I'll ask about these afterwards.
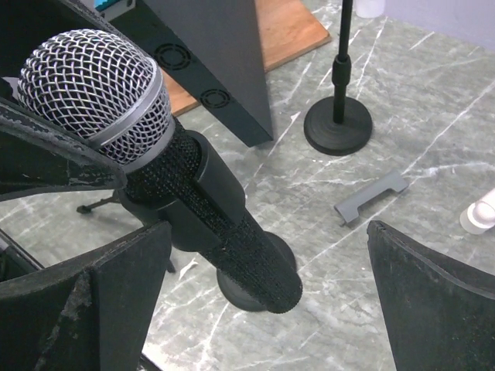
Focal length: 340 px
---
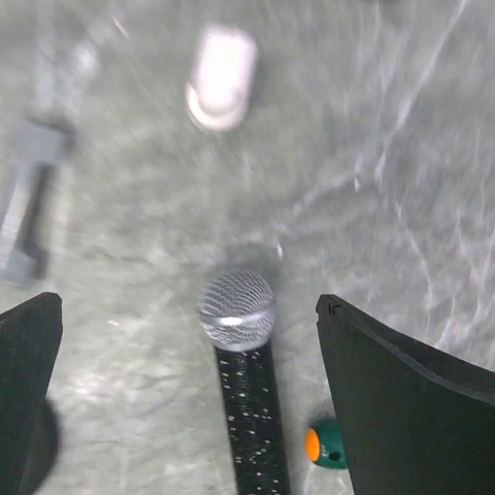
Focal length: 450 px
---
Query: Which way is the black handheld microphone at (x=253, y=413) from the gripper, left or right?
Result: The lateral correction needed for the black handheld microphone at (x=253, y=413) is to the right.
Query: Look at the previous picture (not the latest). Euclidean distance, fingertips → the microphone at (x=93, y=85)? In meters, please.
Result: Distance from the claw tips to the microphone at (x=93, y=85) is estimated at 0.086 metres.
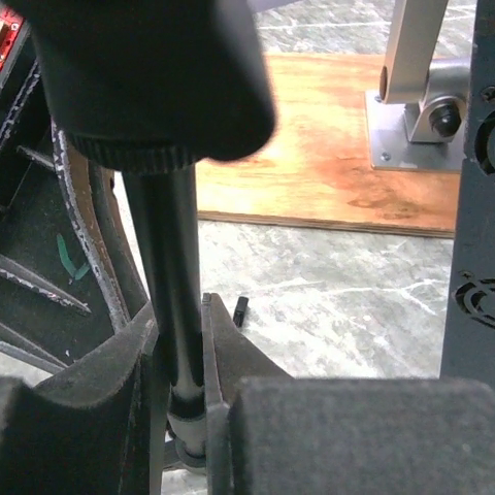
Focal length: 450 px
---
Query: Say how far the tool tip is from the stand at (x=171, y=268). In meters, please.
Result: The stand at (x=171, y=268) lies roughly 0.073 metres from the fingertips.
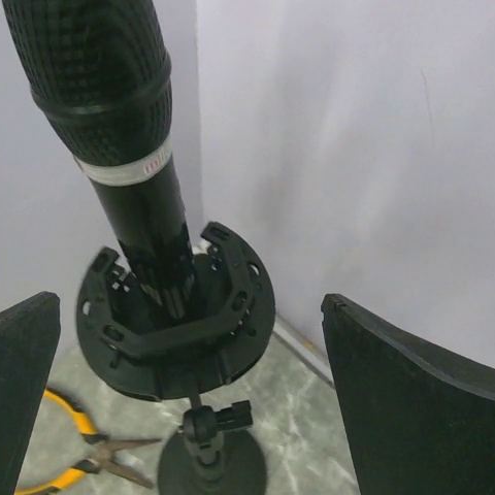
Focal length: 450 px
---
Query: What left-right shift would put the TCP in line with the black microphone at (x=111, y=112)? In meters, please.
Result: Compared with the fingertips, the black microphone at (x=111, y=112) sits off to the side by 0.023 metres to the left.
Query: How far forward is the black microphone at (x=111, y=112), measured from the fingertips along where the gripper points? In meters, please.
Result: The approach-axis offset between the TCP and the black microphone at (x=111, y=112) is 0.034 metres.
